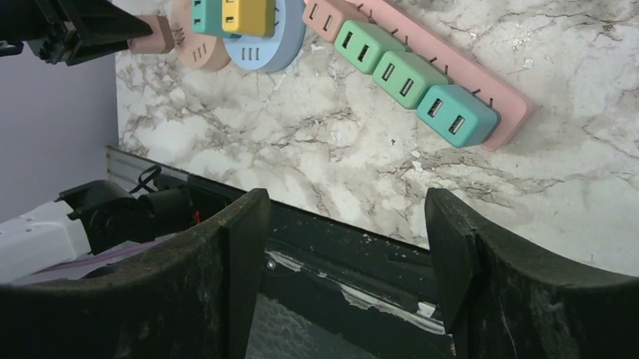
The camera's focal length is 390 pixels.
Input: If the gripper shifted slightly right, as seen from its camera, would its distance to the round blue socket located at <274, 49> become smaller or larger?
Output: larger
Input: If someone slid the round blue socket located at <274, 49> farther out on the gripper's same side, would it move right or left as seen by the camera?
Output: left
